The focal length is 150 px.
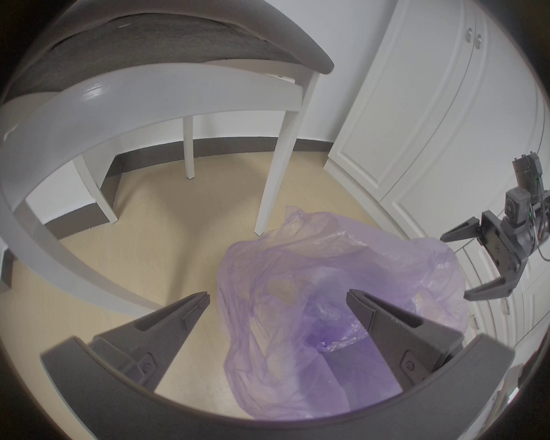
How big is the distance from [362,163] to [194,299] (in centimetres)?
81.8

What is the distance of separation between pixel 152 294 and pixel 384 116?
1021mm

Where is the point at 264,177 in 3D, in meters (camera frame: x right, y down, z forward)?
(-0.042, -0.197, 0.656)

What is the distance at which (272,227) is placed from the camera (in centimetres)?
49.0

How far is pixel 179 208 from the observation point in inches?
17.24

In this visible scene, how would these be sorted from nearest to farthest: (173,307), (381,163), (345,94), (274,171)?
(173,307)
(274,171)
(381,163)
(345,94)

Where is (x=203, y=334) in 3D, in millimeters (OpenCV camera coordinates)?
(-153, 248, 255)

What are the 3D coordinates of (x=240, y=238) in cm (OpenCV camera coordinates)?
(-10.0, 5.3, 43.1)

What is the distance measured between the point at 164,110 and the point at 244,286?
1.166 ft

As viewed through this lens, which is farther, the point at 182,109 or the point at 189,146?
the point at 189,146

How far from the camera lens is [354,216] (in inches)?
25.46

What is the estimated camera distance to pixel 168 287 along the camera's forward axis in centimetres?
29.3

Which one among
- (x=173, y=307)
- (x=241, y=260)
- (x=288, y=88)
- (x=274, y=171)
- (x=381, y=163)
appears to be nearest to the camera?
(x=173, y=307)

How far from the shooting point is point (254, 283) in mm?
343

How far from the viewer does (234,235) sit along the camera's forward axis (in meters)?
0.434

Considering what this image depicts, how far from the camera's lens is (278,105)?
153 mm

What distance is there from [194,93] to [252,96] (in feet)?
0.205

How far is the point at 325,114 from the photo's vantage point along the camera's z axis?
79.2 cm

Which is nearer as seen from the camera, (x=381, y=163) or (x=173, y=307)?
(x=173, y=307)

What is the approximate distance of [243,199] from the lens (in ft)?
1.754

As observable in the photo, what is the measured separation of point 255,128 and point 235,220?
20.26 inches

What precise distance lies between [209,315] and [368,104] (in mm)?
982

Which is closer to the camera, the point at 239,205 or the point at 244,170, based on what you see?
the point at 239,205
